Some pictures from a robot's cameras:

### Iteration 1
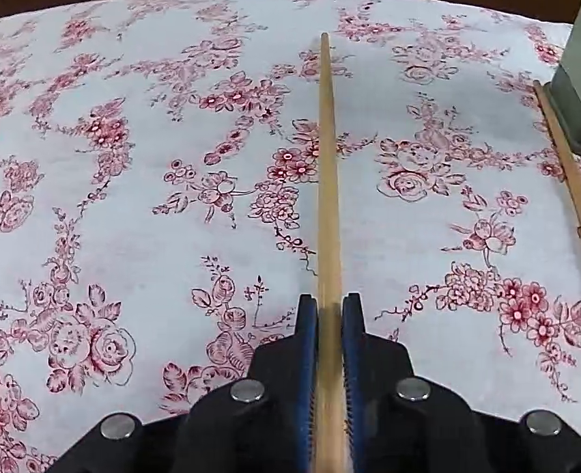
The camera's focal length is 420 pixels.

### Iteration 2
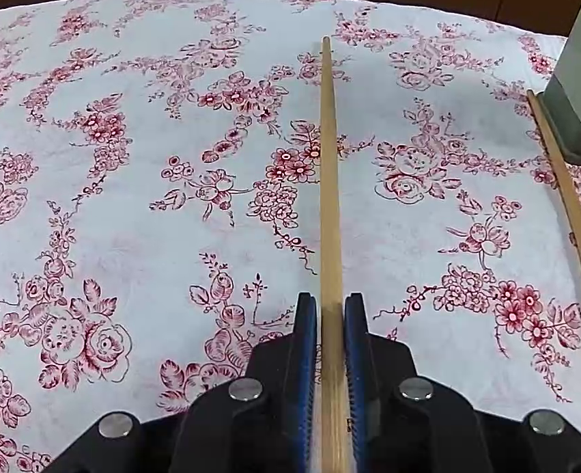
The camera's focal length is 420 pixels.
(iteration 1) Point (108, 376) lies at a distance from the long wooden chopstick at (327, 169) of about 11.5 centimeters.
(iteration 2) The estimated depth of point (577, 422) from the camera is 11.0 centimeters.
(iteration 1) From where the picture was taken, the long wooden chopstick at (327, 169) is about 17.0 centimeters away.
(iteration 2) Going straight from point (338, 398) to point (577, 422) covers 8.5 centimeters.
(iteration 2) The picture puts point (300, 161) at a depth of 17.4 centimeters.
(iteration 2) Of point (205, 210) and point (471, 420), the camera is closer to point (471, 420).
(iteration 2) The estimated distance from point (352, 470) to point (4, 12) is 41.4 centimeters.
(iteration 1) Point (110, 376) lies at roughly 12.4 centimeters from the camera.
